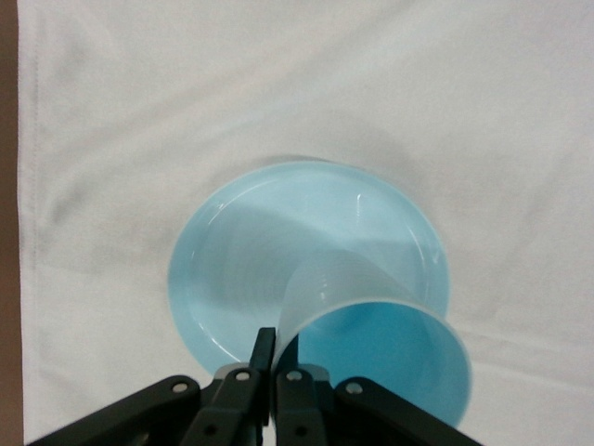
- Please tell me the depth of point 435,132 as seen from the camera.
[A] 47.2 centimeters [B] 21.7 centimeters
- B
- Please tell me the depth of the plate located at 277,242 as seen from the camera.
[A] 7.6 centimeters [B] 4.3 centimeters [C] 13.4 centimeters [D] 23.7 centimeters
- D
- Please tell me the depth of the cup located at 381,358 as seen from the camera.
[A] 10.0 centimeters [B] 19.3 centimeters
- B
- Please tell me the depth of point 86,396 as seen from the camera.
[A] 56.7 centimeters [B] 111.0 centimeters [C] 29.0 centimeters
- C
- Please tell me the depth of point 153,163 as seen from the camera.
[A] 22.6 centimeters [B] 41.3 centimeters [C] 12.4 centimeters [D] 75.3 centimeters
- A
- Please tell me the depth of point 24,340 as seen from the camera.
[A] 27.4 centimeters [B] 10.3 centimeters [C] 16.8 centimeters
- A
